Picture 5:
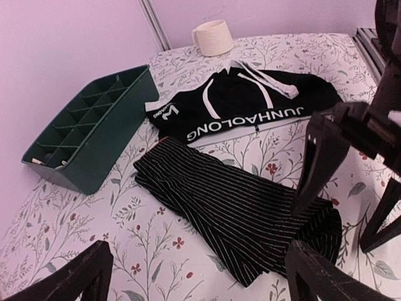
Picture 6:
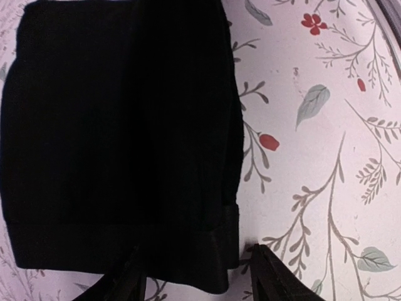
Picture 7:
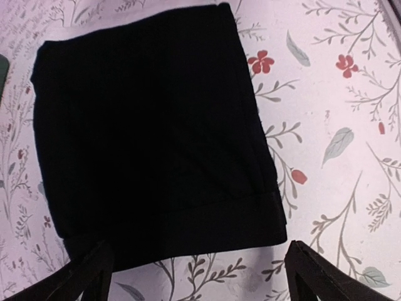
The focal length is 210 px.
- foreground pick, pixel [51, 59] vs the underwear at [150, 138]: the underwear at [150, 138]
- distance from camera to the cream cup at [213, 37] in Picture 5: 53.1 centimetres
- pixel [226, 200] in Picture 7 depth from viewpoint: 12.2 centimetres
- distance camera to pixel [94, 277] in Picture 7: 7.5 centimetres
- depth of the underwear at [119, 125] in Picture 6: 11.1 centimetres
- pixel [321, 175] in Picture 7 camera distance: 11.4 centimetres
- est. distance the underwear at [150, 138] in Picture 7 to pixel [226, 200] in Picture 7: 6.2 centimetres
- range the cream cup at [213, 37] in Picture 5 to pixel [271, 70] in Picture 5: 22.1 centimetres
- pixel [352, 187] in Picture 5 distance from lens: 20.1 centimetres
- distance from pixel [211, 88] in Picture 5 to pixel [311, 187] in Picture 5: 32.4 centimetres
